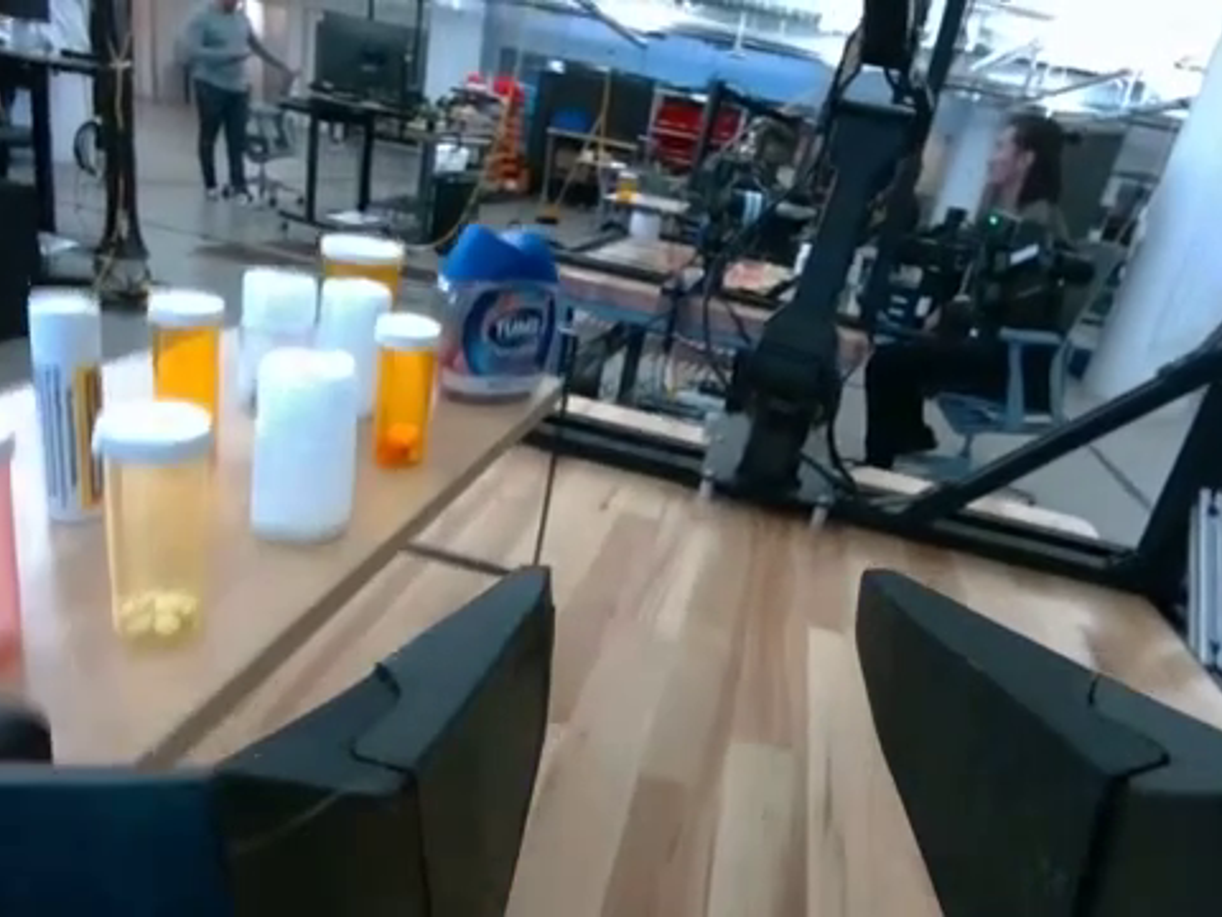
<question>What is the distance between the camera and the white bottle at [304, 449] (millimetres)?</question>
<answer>Approx. 271 millimetres</answer>
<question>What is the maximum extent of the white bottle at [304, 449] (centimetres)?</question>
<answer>Approx. 6.5 centimetres</answer>
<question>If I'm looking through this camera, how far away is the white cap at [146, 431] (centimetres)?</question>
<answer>Approx. 20.2 centimetres</answer>
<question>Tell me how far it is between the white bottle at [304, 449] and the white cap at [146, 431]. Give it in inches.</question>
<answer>Approx. 2.7 inches</answer>
